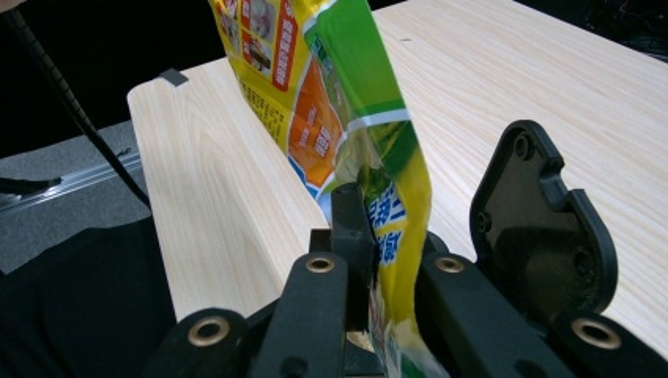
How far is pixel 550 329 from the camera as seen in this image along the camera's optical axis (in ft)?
0.196

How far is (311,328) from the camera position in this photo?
0.057m

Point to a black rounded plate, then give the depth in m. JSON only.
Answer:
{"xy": [542, 237], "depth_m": 0.118}

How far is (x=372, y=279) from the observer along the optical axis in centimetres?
8.7

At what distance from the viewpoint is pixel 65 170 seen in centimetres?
125.2

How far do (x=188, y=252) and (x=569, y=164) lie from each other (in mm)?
354

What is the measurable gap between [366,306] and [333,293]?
0.025 m

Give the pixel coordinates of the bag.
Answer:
[331, 111]

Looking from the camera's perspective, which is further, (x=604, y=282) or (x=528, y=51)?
(x=528, y=51)

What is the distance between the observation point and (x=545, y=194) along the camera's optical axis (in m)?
0.112

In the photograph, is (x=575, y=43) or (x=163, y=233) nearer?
(x=163, y=233)

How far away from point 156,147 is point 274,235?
0.623 feet

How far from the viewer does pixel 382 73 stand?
0.069 m

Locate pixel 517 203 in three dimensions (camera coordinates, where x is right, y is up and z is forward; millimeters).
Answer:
(72, -6, 134)

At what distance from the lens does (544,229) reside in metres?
0.117

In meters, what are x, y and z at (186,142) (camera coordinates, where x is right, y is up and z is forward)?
(-0.163, 0.051, 0.379)

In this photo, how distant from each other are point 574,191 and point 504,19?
1.703ft

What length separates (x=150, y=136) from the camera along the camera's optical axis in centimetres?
39.2

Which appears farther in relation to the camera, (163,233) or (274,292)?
(163,233)
